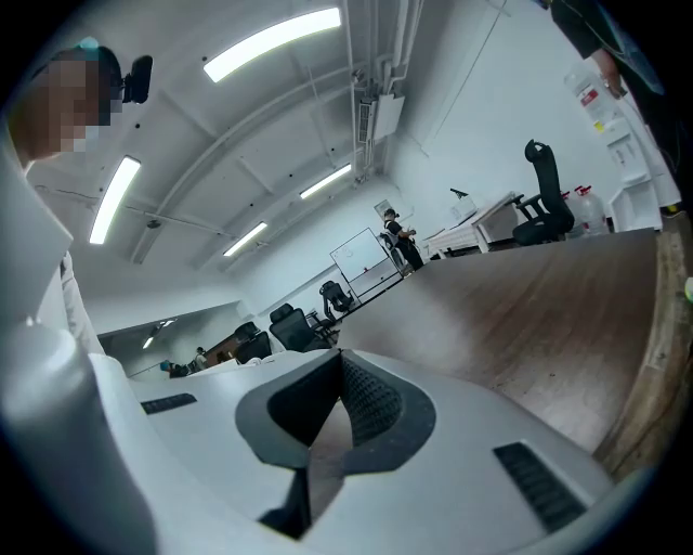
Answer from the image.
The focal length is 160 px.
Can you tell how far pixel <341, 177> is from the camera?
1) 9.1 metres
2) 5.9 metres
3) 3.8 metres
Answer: 3
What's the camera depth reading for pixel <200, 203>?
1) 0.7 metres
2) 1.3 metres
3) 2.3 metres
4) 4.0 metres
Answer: 3
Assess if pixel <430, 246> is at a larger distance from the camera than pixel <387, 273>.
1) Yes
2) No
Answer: 2
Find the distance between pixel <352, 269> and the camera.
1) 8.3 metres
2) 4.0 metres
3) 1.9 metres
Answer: 2
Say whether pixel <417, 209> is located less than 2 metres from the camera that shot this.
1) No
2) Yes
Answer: 1
